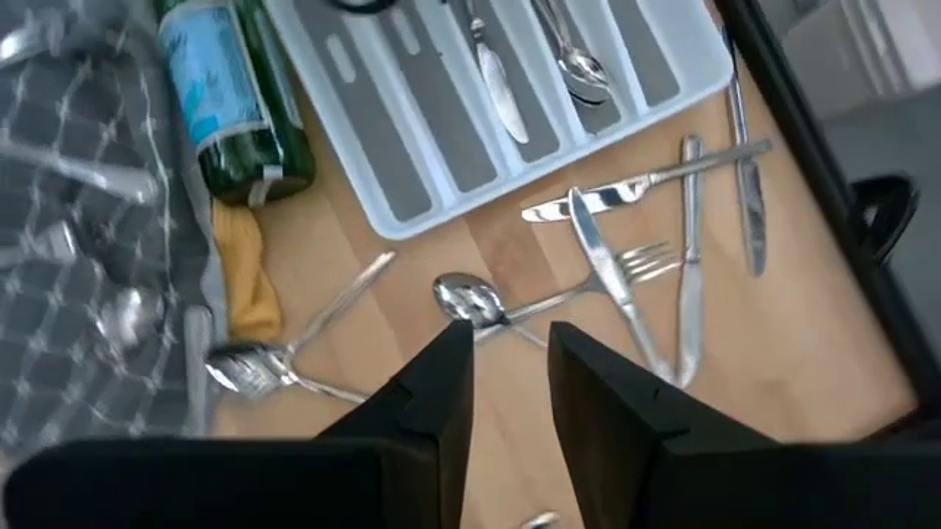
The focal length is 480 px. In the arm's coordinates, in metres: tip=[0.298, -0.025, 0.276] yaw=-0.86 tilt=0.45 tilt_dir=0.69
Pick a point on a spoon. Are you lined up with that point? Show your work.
Spoon: pixel (465, 294)
Going straight down, the gripper lands at: (475, 317)
Offset right in the image ≈ -0.009 m
Offset up in the image ≈ 0.019 m
Image right, in the arm's axes = (cos(yaw), sin(yaw)) = (cos(-0.86), sin(-0.86)) = (0.652, -0.758)
Image up, in the arm's axes = (-sin(yaw), cos(yaw)) = (0.758, 0.652)
Move = offset right × image right + offset up × image up = -0.009 × (0.652, -0.758) + 0.019 × (0.758, 0.652) = (0.009, 0.019) m
Target = tip + move = (0.298, -0.025) + (0.009, 0.019) = (0.307, -0.006) m
Length of the move = √(0.009² + 0.019²) = 0.021 m
Lined up (within 0.02 m)? 0.021 ≥ 0.02, so no
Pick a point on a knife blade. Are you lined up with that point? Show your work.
Knife blade: pixel (691, 279)
Going straight down, the gripper lands at: (475, 317)
Offset right in the image ≈ 0.188 m
Offset up in the image ≈ 0.032 m
Image right, in the arm's axes = (cos(yaw), sin(yaw)) = (cos(-0.86), sin(-0.86)) = (0.652, -0.758)
Image up, in the arm's axes = (-sin(yaw), cos(yaw)) = (0.758, 0.652)
Move = offset right × image right + offset up × image up = 0.188 × (0.652, -0.758) + 0.032 × (0.758, 0.652) = (0.147, -0.122) m
Target = tip + move = (0.298, -0.025) + (0.147, -0.122) = (0.445, -0.147) m
Length of the move = √(0.147² + (-0.122)²) = 0.191 m
Lined up (within 0.02 m)? 0.191 ≥ 0.02, so no
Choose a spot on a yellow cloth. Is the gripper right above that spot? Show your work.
Yellow cloth: pixel (256, 322)
Going straight down, the gripper lands at: (475, 317)
Offset right in the image ≈ -0.171 m
Offset up in the image ≈ -0.004 m
Image right, in the arm's axes = (cos(yaw), sin(yaw)) = (cos(-0.86), sin(-0.86)) = (0.652, -0.758)
Image up, in the arm's axes = (-sin(yaw), cos(yaw)) = (0.758, 0.652)
Move = offset right × image right + offset up × image up = -0.171 × (0.652, -0.758) + (-0.004) × (0.758, 0.652) = (-0.115, 0.127) m
Target = tip + move = (0.298, -0.025) + (-0.115, 0.127) = (0.183, 0.102) m
Length of the move = √((-0.115)² + 0.127²) = 0.171 m
Lined up (within 0.02 m)? 0.171 ≥ 0.02, so no
